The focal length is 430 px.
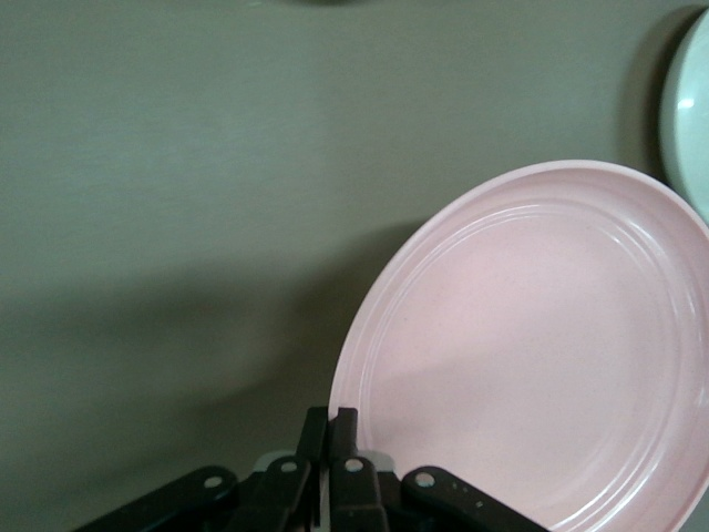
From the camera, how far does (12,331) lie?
18.7cm

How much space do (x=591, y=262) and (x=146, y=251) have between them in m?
0.20

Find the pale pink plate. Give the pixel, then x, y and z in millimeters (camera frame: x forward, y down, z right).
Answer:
(531, 354), at (181, 35, 73)

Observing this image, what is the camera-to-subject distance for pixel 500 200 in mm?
160

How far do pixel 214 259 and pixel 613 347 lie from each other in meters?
0.19

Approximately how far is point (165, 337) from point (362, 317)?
11.6cm

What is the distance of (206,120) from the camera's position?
0.685ft

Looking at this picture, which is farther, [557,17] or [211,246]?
[557,17]

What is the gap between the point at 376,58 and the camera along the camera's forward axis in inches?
9.38

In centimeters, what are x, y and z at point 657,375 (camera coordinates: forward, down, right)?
(19.2, 4.7, 13.6)

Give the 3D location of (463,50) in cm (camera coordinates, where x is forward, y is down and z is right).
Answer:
(25.8, -13.3, 6.4)

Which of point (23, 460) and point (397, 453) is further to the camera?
point (23, 460)

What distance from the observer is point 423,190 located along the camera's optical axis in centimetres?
25.7

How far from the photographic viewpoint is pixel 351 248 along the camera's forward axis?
0.798 feet

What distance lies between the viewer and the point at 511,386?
0.592 ft

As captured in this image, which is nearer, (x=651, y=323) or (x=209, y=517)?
(x=209, y=517)

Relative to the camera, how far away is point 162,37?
0.20 metres

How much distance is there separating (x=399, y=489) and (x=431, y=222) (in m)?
0.09
